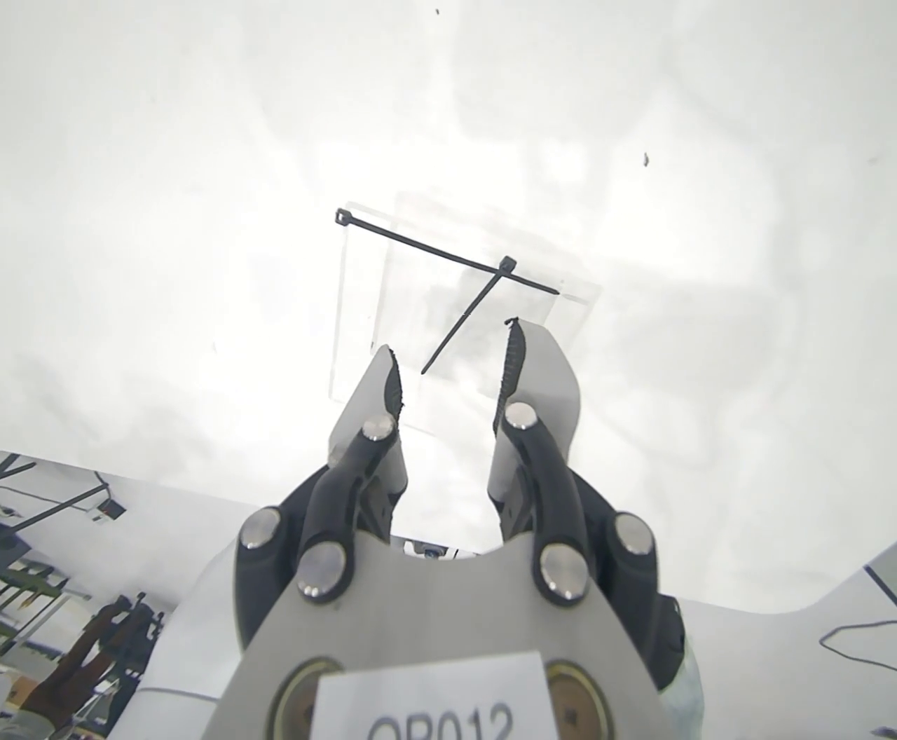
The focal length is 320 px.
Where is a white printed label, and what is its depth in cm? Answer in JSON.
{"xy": [496, 697], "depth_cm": 5.5}
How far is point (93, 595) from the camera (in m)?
3.881
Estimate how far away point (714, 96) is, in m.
0.106
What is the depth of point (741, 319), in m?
0.139
